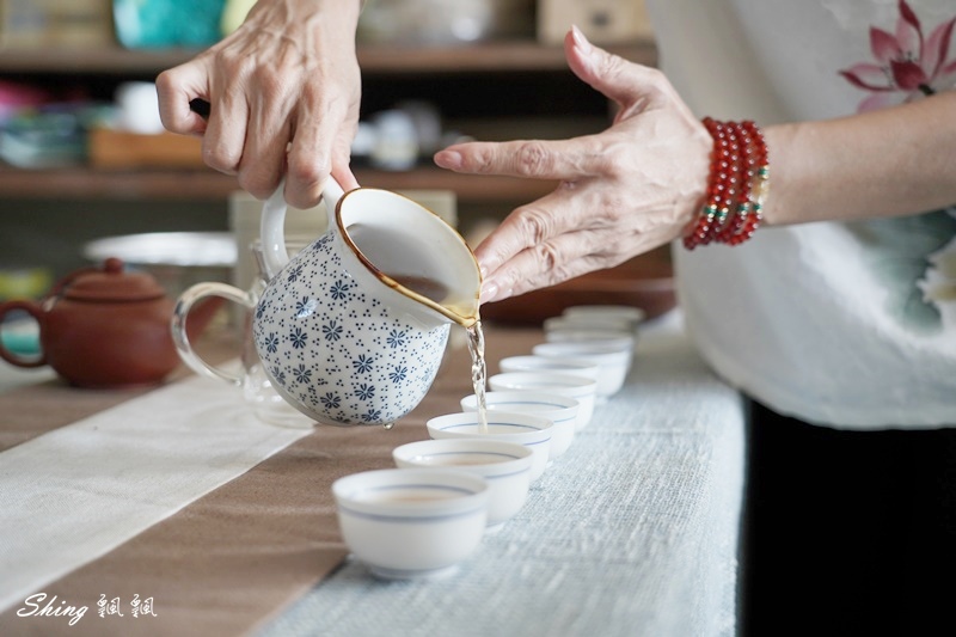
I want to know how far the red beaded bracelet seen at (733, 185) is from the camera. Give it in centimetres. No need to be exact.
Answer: approximately 81 centimetres
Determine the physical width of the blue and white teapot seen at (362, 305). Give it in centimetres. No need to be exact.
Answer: approximately 9 centimetres
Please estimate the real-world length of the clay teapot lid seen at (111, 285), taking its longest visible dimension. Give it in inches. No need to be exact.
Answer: approximately 2 inches
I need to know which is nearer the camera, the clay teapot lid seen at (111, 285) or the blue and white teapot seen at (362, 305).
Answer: the blue and white teapot
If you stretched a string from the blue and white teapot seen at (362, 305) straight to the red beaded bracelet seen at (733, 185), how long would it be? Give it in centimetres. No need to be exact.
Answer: approximately 23 centimetres
